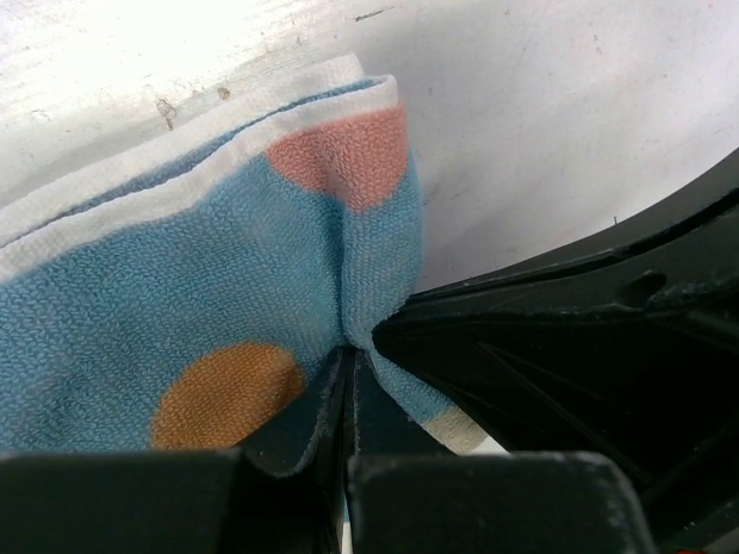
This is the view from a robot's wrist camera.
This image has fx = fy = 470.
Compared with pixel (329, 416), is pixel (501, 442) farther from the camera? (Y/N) Y
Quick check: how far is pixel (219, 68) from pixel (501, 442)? Looks like 12.3 centimeters.
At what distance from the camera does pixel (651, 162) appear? I'd estimate 20.9 centimeters.
